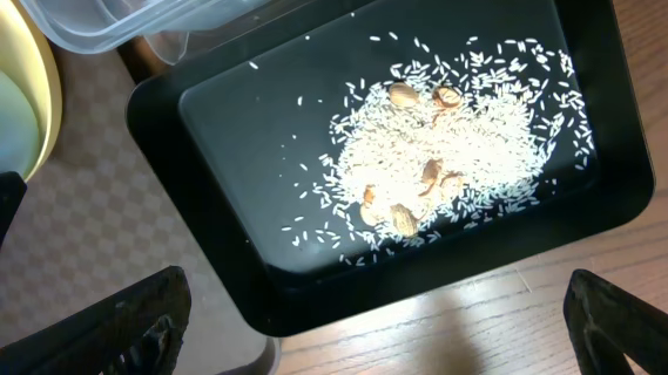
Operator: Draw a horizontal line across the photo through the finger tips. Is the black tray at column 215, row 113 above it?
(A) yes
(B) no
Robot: (A)
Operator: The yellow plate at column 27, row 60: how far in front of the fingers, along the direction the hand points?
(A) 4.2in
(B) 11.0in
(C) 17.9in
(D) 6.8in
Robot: (D)
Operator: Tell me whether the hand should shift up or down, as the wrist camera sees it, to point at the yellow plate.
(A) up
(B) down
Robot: (A)
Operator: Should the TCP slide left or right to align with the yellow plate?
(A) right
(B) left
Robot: (B)
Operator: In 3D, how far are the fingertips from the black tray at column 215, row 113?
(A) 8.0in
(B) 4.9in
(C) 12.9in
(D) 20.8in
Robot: (A)
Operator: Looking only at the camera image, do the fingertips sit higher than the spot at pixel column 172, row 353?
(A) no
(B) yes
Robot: (B)
